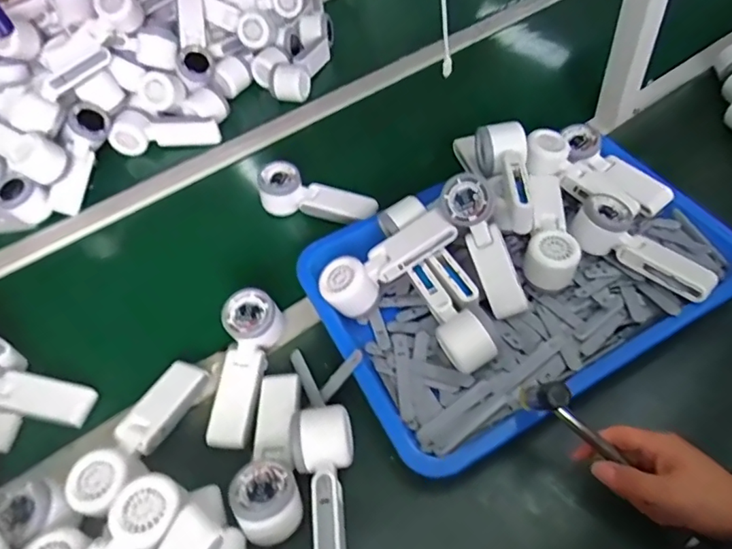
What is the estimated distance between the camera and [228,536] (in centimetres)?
47.8

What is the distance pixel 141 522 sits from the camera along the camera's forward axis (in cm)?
45.2

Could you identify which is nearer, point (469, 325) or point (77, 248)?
point (469, 325)

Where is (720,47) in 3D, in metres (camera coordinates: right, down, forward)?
(0.606, -0.387, 0.861)

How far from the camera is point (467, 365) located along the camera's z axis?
21.45 inches

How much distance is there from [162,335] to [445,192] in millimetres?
658

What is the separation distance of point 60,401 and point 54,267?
39.8cm

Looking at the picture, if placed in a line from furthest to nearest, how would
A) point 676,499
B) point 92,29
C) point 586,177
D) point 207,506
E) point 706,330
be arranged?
point 92,29 > point 586,177 > point 706,330 > point 207,506 > point 676,499

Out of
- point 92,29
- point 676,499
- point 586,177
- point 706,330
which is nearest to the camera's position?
point 676,499

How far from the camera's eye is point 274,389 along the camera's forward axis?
58.4cm

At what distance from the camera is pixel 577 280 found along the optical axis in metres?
0.61

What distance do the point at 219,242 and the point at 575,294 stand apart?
668 millimetres

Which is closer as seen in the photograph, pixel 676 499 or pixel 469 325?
pixel 676 499

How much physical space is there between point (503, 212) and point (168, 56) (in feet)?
2.10

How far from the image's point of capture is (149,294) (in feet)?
3.28

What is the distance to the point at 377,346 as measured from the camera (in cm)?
60.8

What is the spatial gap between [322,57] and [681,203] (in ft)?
2.26

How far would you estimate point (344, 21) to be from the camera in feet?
4.55

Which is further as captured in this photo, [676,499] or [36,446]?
[36,446]

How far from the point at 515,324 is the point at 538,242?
0.323 feet

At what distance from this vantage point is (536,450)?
1.753 ft

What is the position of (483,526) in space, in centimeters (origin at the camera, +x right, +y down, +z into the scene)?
(11.1, 23.8, 48.8)

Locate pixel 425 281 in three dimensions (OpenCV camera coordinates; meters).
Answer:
(0.069, 0.009, 0.599)
